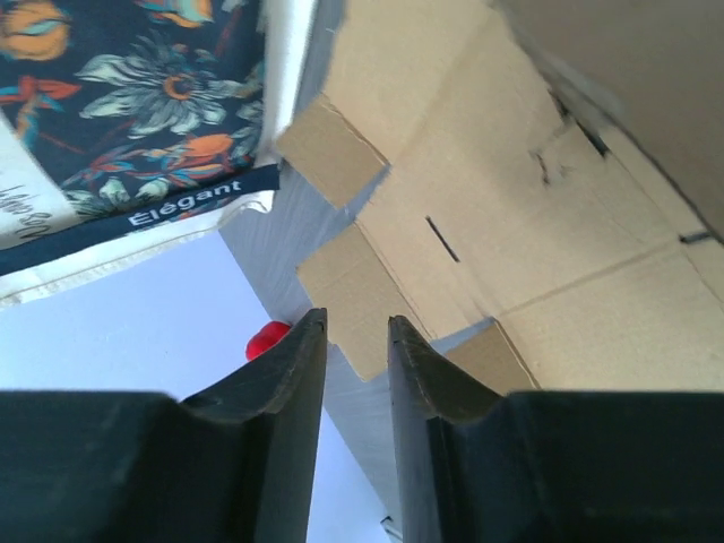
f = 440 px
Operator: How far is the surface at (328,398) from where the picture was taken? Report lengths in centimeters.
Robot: 63.0 centimeters
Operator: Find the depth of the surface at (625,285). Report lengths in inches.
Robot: 6.5 inches
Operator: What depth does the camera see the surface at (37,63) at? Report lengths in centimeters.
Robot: 18.3 centimeters
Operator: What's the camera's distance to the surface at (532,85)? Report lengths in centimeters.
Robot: 15.9 centimeters
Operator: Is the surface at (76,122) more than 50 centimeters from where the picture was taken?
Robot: no
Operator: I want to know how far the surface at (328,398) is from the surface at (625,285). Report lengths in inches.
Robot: 20.4 inches
